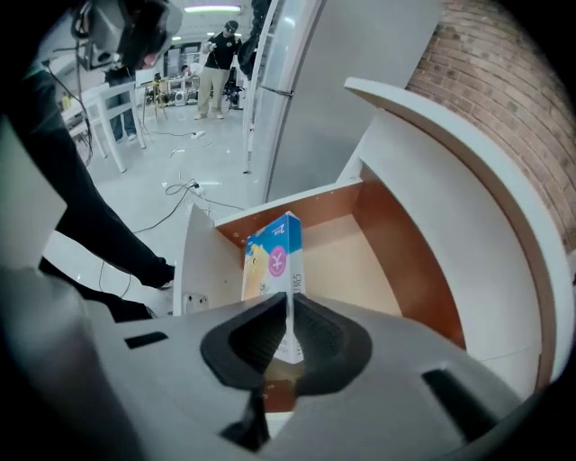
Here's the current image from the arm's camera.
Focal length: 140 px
So how much further back is the point at column 214, row 176 than the small blue packet @ column 275, row 257, then? Give it in cm.
84.8 cm
I want to know how far the point at column 383, row 248 is from the camera. Give it in cm.
21.3 cm
The point at column 213, row 186 or the point at column 274, row 159, farther from camera?
the point at column 213, row 186
ok so the point at column 184, row 150 and the point at column 388, row 245, which one is further away from the camera in this shot
the point at column 184, row 150
depth of the point at column 256, row 104
Give it in cm.
63.8 cm
